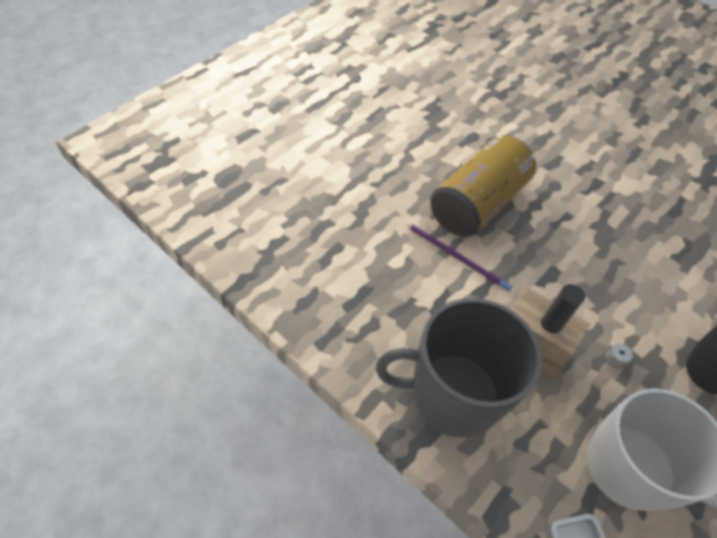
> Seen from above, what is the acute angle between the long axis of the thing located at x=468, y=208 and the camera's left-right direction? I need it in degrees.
48
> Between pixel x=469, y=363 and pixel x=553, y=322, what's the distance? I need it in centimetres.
9.0
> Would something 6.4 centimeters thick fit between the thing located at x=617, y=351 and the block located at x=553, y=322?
no
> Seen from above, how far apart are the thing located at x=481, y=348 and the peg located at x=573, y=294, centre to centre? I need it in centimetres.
9.5
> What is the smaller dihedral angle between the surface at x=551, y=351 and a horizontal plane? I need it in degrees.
89
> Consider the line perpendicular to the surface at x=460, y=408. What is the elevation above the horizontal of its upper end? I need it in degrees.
1
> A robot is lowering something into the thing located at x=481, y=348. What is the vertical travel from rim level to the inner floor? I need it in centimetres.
9.1
